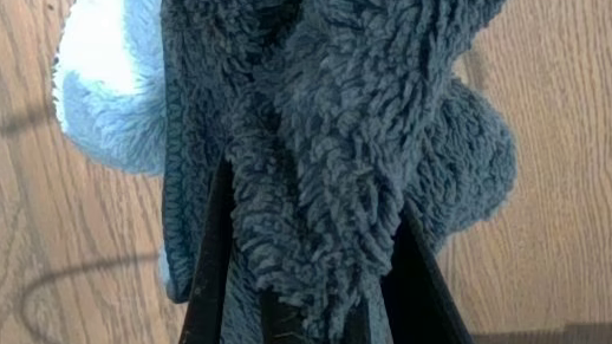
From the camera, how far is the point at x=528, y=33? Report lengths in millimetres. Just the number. 431
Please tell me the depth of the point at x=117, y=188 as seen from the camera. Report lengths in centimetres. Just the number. 45.0
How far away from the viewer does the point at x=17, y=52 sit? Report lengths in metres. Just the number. 0.413
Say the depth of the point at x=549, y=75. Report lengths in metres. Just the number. 0.441
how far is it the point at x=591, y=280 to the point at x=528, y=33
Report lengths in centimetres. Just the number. 16.7
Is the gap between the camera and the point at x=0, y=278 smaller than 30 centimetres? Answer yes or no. No.
